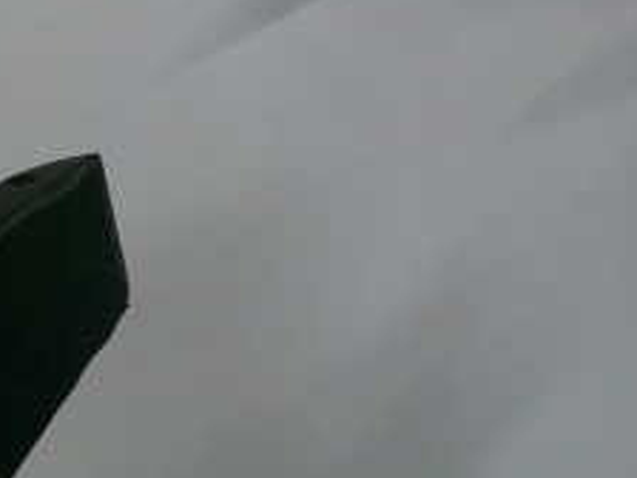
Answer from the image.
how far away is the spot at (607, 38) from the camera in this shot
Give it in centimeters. Around 26.0 centimeters.
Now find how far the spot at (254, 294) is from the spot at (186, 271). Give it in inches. Around 0.9 inches.
